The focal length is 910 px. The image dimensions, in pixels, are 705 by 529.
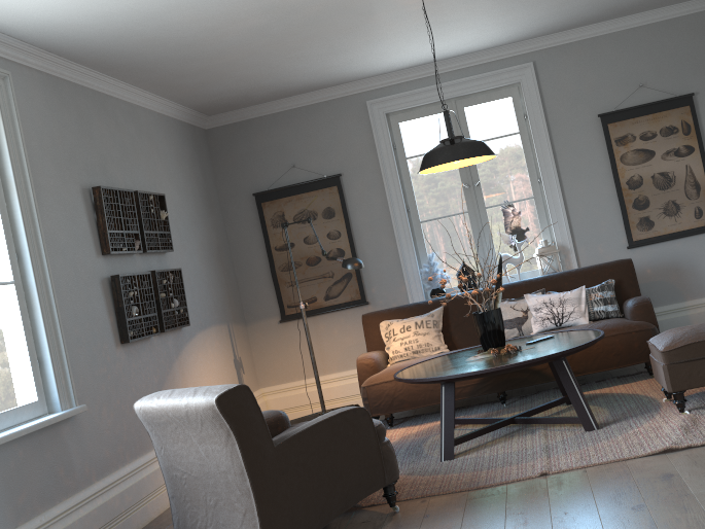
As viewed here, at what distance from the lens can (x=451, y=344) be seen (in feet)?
23.0

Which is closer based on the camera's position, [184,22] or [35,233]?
[35,233]

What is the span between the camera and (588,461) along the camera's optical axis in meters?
4.39

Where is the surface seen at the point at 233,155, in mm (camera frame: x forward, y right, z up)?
(7973, -1030, 942)

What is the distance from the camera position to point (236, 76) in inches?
264

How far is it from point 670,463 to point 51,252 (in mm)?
3328

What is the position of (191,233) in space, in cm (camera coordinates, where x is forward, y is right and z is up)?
(715, -124, 24)

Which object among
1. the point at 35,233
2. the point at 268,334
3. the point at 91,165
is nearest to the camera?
the point at 35,233

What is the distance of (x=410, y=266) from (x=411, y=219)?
1.31 ft

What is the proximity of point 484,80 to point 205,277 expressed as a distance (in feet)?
9.17

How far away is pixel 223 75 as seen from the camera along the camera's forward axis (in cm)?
660

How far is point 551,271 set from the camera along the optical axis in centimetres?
735

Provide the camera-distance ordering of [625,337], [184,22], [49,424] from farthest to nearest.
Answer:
[625,337] → [184,22] → [49,424]

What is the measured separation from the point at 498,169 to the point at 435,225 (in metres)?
0.71

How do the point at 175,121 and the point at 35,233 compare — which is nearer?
the point at 35,233

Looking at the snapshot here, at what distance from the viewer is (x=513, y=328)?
6.71 meters

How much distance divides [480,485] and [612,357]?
210 cm

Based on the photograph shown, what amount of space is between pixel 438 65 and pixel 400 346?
95.1 inches

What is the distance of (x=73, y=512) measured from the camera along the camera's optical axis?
15.3 ft

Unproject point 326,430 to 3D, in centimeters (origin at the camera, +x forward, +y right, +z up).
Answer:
(407, -11, -73)

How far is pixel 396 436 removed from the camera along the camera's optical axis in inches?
243

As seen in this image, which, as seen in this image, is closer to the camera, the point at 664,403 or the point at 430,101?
the point at 664,403

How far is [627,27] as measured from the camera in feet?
24.0
